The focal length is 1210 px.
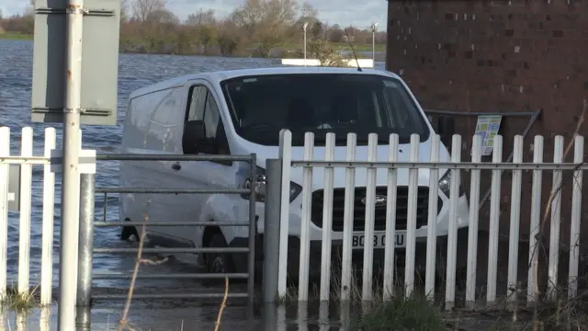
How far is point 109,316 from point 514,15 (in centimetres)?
676

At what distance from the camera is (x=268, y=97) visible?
34.6 ft

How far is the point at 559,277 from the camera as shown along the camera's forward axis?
9.98 meters

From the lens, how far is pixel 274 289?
357 inches

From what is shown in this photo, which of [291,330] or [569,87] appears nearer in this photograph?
[291,330]

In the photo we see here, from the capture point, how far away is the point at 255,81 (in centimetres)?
1071

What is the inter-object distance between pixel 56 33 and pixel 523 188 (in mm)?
8618

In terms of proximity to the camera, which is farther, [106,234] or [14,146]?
[14,146]

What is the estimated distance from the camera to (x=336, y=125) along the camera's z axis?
10445mm

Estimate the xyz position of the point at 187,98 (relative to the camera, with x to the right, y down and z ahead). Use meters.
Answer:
(-0.98, -0.61, 11.14)

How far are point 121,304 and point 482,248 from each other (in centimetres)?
492

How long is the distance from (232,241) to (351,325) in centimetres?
173

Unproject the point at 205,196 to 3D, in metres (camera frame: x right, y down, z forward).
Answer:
(-0.75, 0.26, 10.25)

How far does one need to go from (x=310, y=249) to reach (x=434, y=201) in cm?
105

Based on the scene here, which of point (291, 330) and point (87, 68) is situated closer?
point (87, 68)

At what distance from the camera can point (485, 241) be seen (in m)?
13.1

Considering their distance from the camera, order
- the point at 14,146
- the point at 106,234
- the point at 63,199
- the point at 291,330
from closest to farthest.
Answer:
the point at 63,199
the point at 291,330
the point at 106,234
the point at 14,146

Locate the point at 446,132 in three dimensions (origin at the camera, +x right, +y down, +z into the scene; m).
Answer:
(1.38, -0.29, 10.88)

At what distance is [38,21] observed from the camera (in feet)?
18.7

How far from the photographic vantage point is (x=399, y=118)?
1070 cm

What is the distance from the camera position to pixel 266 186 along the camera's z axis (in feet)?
29.4

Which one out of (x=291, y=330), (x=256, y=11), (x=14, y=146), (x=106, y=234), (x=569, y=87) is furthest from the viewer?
(x=256, y=11)

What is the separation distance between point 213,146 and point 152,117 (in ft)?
6.54
